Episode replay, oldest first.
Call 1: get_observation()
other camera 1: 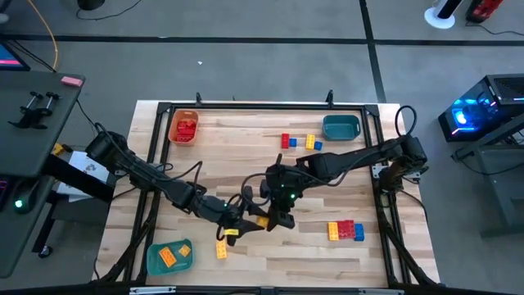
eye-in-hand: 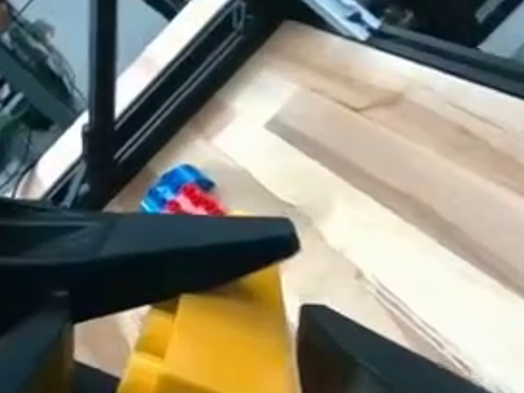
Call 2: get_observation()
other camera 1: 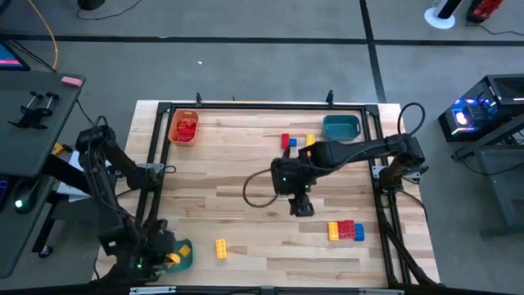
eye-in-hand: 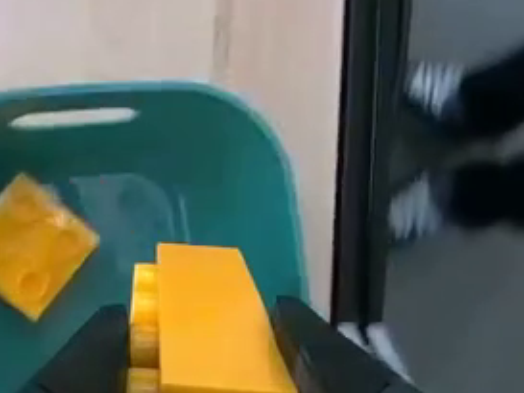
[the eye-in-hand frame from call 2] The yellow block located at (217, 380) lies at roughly 0.08 m from the camera.
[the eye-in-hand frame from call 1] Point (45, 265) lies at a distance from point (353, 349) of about 0.06 m.
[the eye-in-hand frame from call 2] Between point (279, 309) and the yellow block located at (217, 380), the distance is 0.03 m.
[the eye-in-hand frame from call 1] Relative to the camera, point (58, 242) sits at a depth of 0.12 m.
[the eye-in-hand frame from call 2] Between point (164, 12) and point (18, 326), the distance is 0.12 m.
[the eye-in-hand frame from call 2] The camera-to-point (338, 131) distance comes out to 0.25 m.
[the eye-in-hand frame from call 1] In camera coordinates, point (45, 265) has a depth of 0.11 m.
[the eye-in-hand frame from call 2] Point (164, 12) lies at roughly 0.22 m from the camera.
